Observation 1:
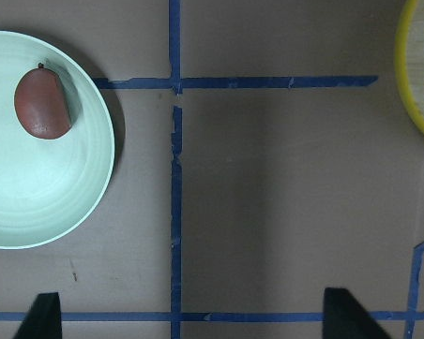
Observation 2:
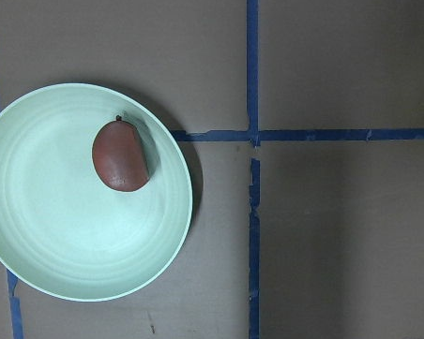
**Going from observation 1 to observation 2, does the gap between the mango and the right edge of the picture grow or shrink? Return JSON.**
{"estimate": "shrink"}

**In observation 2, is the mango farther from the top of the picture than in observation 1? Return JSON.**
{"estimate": "yes"}

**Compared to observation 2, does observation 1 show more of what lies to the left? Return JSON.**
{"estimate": "no"}

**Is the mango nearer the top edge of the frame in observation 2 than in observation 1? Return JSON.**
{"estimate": "no"}

